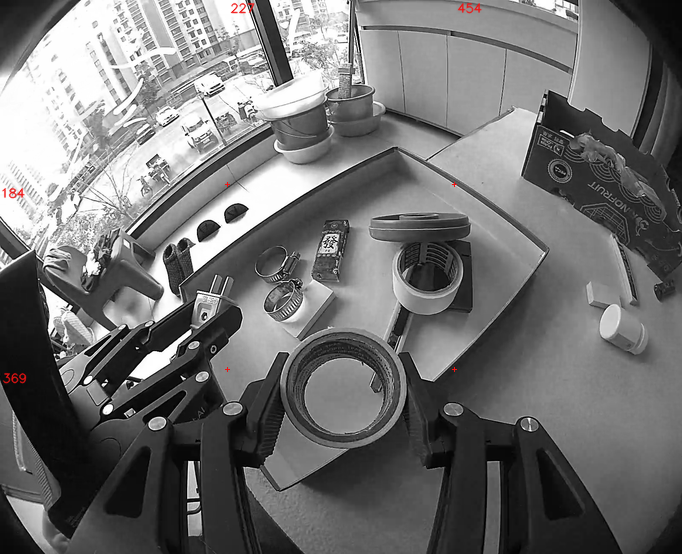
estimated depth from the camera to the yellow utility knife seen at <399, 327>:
197 millimeters.
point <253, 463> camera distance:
62 millimeters.
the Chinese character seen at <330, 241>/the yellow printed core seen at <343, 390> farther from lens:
The Chinese character.
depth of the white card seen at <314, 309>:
211 millimeters.
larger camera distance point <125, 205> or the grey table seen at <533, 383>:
Point <125, 205>.
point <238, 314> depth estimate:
166 millimeters.
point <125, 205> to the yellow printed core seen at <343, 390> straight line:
1614 millimeters.
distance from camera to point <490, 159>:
296 millimeters.
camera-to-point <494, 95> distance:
763 millimeters.
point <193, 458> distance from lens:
61 millimeters.
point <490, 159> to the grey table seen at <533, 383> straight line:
298 millimeters.
